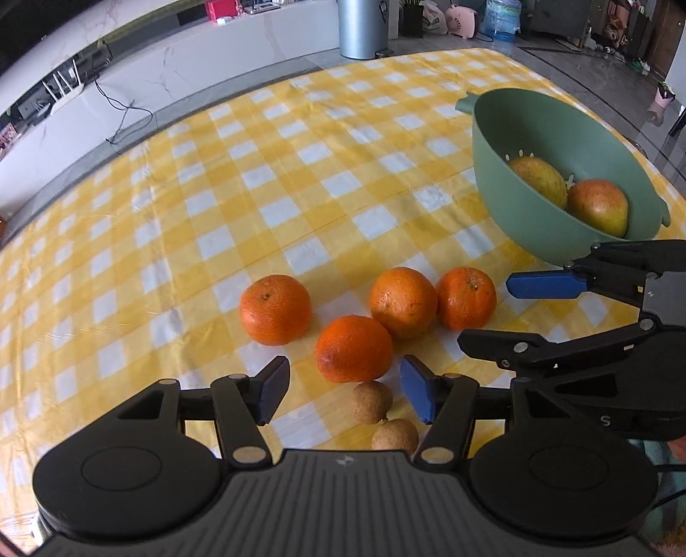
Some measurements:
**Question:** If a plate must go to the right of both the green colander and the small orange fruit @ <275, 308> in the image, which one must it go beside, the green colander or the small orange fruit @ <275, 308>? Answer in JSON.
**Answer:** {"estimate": "the green colander"}

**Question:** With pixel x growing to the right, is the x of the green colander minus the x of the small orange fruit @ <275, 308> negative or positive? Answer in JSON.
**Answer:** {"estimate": "positive"}

